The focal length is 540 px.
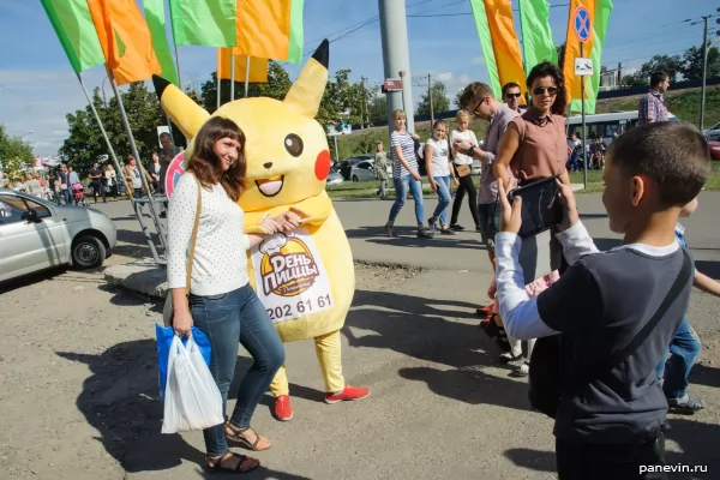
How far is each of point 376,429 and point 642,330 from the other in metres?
2.15

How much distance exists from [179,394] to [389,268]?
4.64m

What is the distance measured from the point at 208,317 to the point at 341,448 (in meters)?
1.12

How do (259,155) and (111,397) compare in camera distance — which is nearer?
(259,155)

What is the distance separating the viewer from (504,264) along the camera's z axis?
5.61 ft

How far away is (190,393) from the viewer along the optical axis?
265 centimetres

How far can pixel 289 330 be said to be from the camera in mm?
3367

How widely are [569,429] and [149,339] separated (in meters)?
4.53

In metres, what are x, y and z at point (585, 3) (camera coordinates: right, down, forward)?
(4.29, -4.52, 10.30)

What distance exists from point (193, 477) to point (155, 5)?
5.25 m

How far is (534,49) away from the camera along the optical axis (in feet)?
28.9

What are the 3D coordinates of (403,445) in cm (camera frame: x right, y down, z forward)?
(25, 118, 310)

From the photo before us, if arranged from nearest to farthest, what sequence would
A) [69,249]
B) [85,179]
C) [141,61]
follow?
[141,61]
[69,249]
[85,179]

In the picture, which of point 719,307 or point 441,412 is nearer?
point 441,412

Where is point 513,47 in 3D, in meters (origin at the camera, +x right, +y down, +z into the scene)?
(2.04, -2.57, 7.21)

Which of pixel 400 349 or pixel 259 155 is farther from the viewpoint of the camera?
pixel 400 349

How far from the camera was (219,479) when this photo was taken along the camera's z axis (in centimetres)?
294

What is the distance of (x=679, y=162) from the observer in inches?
55.8

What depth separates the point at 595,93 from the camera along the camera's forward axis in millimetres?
11953

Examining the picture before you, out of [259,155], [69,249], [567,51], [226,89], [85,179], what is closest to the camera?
[259,155]

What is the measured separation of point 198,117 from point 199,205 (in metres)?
1.17

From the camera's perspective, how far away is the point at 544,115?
355 cm

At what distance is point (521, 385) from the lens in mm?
3674
